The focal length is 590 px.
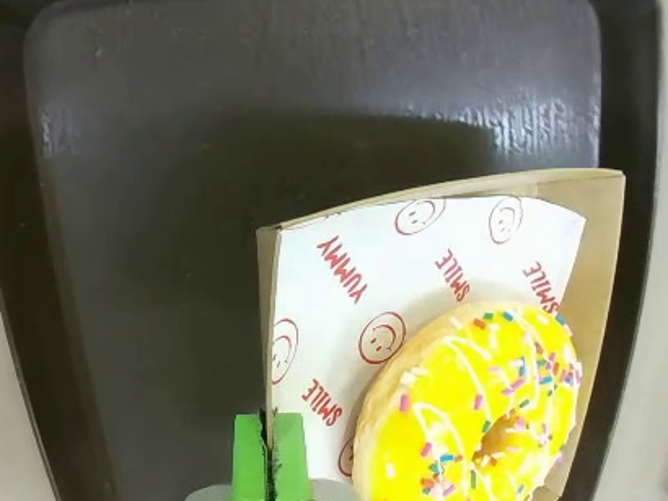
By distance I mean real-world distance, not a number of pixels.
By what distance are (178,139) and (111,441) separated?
0.160 m

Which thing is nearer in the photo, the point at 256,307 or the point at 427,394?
the point at 427,394

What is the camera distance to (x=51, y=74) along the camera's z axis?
0.732 feet

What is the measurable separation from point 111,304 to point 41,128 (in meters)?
0.086

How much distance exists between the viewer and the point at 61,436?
0.261 m

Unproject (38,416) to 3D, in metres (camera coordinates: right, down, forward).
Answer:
(-0.140, 0.079, 0.248)

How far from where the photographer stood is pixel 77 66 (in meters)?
0.223

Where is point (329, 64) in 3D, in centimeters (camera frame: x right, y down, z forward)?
(-0.1, -7.5, 23.2)

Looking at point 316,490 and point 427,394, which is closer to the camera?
point 316,490

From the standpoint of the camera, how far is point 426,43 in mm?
232

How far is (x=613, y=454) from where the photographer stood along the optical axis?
1.022ft

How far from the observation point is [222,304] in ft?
0.854

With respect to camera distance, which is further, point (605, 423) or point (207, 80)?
point (605, 423)

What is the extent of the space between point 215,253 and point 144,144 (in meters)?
0.057

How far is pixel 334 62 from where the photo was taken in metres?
0.232

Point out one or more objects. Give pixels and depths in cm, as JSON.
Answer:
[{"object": "yellow donut", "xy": [471, 415], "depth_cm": 16.7}, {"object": "paper-lined box", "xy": [406, 261], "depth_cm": 16.1}]

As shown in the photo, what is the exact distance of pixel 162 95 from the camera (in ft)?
0.755

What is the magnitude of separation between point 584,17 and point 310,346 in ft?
0.622
